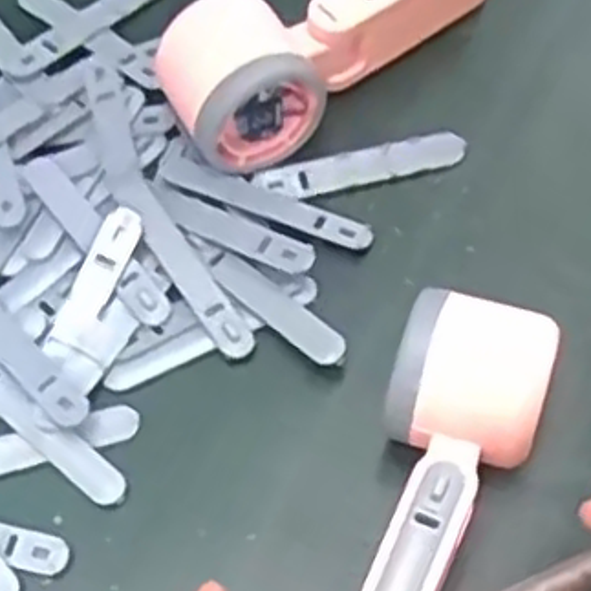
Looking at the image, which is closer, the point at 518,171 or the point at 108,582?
the point at 108,582

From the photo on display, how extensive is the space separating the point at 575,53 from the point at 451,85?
0.063m

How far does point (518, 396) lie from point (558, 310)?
7.8 centimetres

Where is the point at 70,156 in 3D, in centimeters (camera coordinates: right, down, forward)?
(-9.7, -5.9, 48.0)

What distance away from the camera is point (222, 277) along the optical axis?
0.452 m

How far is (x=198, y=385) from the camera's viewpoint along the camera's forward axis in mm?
437

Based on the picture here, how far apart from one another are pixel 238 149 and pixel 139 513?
16.1cm

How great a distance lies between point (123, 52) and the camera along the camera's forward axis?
20.11 inches

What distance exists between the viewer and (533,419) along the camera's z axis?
0.380 meters

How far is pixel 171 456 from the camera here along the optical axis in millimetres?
425

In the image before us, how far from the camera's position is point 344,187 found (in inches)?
18.68

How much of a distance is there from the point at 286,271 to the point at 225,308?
2.9 centimetres

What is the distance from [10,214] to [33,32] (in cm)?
10.2

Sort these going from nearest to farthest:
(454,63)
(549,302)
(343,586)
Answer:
1. (343,586)
2. (549,302)
3. (454,63)

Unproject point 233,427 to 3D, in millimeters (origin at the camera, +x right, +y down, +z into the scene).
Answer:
(-25, 53, 430)

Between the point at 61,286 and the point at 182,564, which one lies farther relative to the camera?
the point at 61,286

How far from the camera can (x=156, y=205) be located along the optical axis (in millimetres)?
469

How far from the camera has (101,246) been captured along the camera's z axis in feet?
1.484

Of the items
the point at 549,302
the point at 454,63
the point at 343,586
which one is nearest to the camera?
the point at 343,586

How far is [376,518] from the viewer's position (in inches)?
16.04

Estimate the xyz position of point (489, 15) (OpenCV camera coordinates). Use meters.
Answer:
(0.090, -0.127, 0.513)

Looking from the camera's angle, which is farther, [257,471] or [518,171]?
[518,171]

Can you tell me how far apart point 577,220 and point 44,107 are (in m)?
0.240
